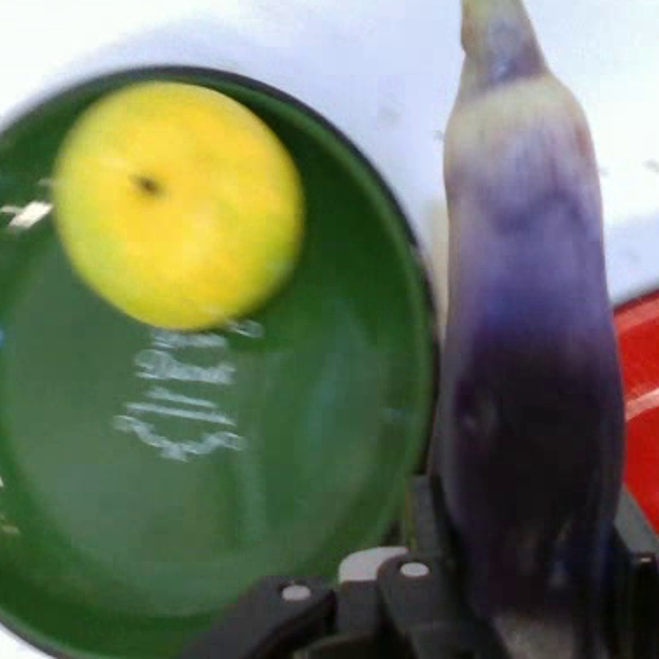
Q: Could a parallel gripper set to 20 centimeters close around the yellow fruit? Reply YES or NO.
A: YES
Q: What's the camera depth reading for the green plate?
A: 42.2 centimeters
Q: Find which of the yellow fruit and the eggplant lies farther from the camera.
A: the yellow fruit
